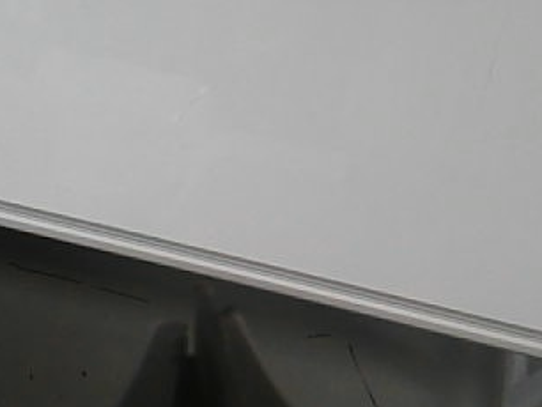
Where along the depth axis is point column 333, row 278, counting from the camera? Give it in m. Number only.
0.504
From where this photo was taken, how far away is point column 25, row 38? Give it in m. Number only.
0.443
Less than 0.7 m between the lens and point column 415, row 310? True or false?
true
